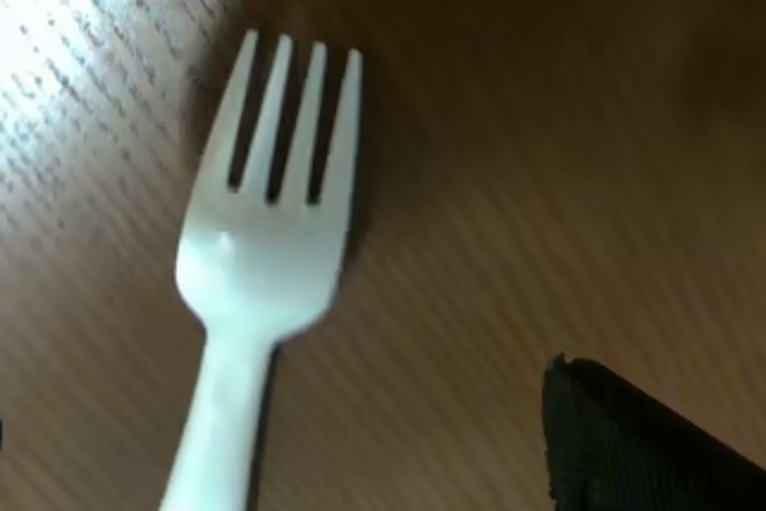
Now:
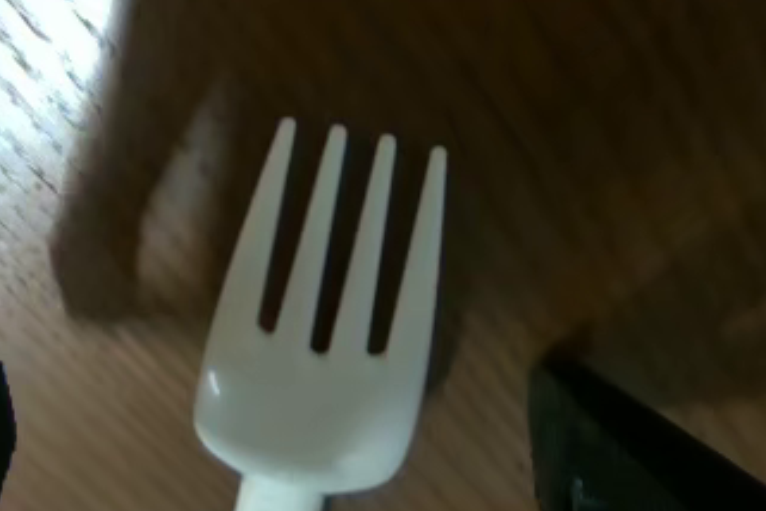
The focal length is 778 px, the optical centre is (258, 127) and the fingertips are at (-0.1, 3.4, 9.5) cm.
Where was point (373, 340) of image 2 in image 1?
[311, 193]
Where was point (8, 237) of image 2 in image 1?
[32, 137]
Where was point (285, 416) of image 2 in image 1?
[243, 268]
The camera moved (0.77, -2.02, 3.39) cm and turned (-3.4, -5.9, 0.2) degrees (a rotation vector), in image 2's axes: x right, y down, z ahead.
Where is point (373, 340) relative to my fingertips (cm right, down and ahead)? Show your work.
Match in image 1: (311, 193)
Lens distortion: small
Corrected for the turn = (311, 193) rotated by (3.4, 5.9, -0.2) degrees = (392, 147)
Parallax in y = 147 − 340 = -193 px
Pixels from centre = 147 − 127 = 20 px
Depth = (focal length × move down − pixels from centre × move ahead) ÷ parallax = (778 × (-2.02) − 20 × 3.39) ÷ (-193) = (-1571.56 − 67.8) ÷ (-193) = -1639.36 ÷ (-193) = 8.5 cm
Right of the camera = (x − centre x) × depth ÷ focal length = (373 − 258) × 8.5 ÷ 778 = 1.3 cm
Down from the camera = (y − centre y) × depth ÷ focal length = (340 − 127) × 8.5 ÷ 778 = 2.3 cm
From the fingertips = (right, down, depth) − fingertips = (1.3, 2.3, 8.5) − (-0.1, 3.4, 9.5) = (1.4, -1.1, -1.0) cm
If I closed now, would that point be between the fingertips? maybe
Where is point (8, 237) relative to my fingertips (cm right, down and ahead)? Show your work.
Match in image 1: (32, 137)
Lens distortion: small
Corrected for the turn = (32, 137) rotated by (3.4, 5.9, -0.2) degrees = (116, 92)
Parallax in y = 92 − 237 = -145 px
Pixels from centre = 92 − 127 = -35 px
Depth = (focal length × move down − pixels from centre × move ahead) ÷ parallax = (778 × (-2.02) − (-35) × 3.39) ÷ (-145) = (-1571.56 − (-118.65)) ÷ (-145) = -1452.91 ÷ (-145) = 10.0 cm
Right of the camera = (x − centre x) × depth ÷ focal length = (8 − 258) × 10.0 ÷ 778 = -3.2 cm
Down from the camera = (y − centre y) × depth ÷ focal length = (237 − 127) × 10.0 ÷ 778 = 1.4 cm
From the fingertips = (right, down, depth) − fingertips = (-3.2, 1.4, 10.0) − (-0.1, 3.4, 9.5) = (-3.1, -2.0, 0.5) cm
If I closed now, would that point be between the fingertips? maybe
